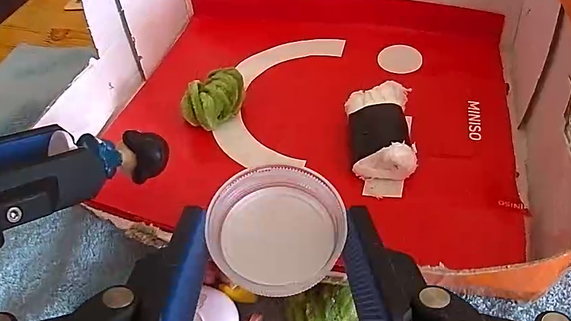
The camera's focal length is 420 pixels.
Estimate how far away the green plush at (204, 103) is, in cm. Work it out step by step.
True size: about 4.3 cm
Edges: (182, 115), (244, 84)
Size in the image = sqrt((244 - 182)^2 + (115 - 84)^2) = 69 px
Depth = focal length * true size / size in the image = 420 * 4.3 / 69 = 26.2 cm
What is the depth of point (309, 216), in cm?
12.1
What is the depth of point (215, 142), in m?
0.252
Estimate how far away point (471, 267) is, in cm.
16.4
